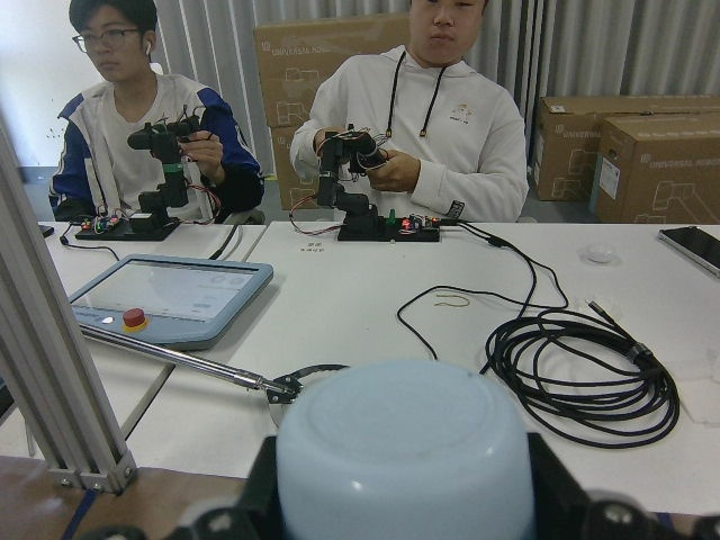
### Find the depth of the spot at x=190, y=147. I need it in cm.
about 112.8cm

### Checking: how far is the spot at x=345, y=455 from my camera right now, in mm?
about 110mm

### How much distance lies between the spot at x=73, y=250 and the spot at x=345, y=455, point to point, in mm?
about 1101mm

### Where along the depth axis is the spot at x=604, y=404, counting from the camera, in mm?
about 607mm

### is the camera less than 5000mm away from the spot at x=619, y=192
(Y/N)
Y

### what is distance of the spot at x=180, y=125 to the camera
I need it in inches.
about 42.1in

